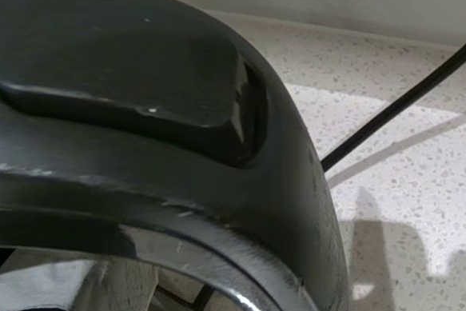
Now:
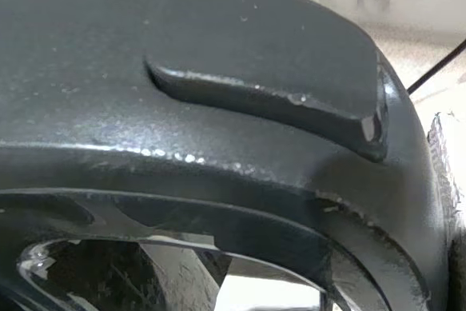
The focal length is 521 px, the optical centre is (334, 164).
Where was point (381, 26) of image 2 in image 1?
[339, 22]
